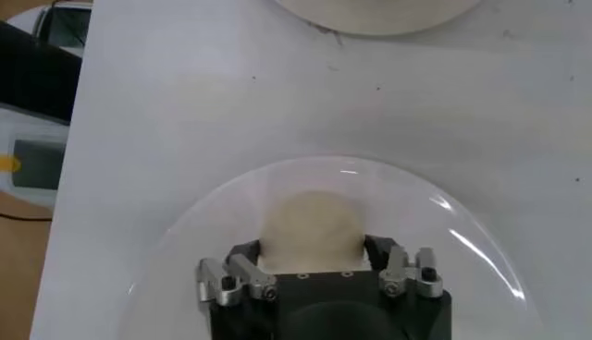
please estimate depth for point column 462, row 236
240 millimetres
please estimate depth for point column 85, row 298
243 millimetres
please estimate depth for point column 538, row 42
286 millimetres
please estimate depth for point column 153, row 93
268 millimetres
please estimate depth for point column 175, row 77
271 millimetres
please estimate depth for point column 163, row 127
265 millimetres
